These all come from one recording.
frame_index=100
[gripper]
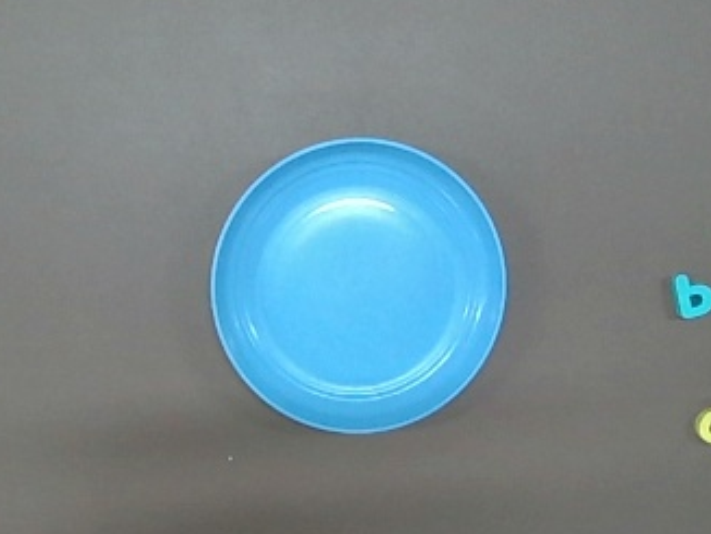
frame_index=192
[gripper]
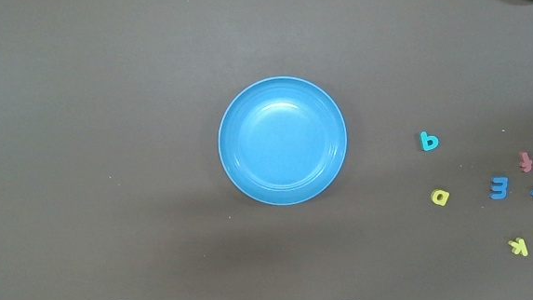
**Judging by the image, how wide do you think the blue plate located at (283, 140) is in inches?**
8 in

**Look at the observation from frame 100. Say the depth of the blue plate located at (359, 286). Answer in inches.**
23 in

